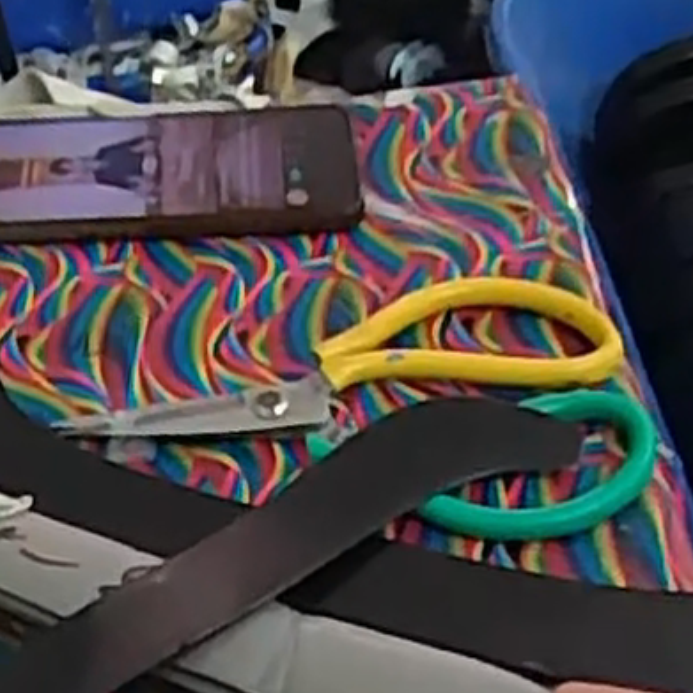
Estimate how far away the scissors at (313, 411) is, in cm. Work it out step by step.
Opposite edges: (59, 425), (655, 461)
Physical size across the line of sight ≈ 19.8 cm
Apparent size = √((655 − 59)² + (461 − 425)²) = 597 px
Focal length ≈ 1260 px
Depth = focal length × physical size ÷ apparent size = 1260 × 19.8 ÷ 597 = 41.8 cm
